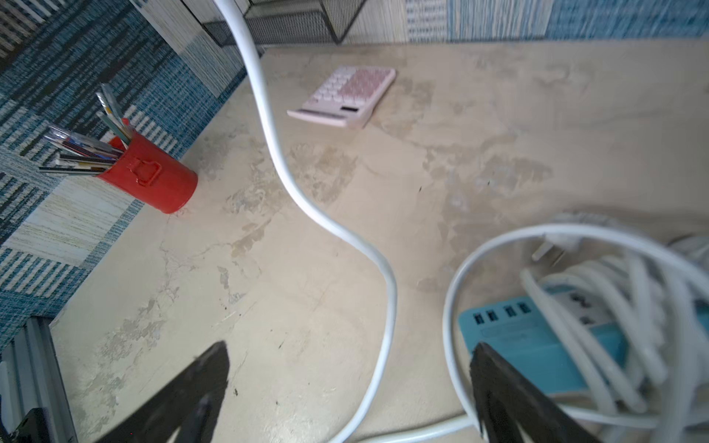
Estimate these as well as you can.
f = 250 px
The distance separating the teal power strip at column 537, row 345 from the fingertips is 12.6 cm.
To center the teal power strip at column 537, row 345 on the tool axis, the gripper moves 11.1 cm to the right and 4.2 cm down.
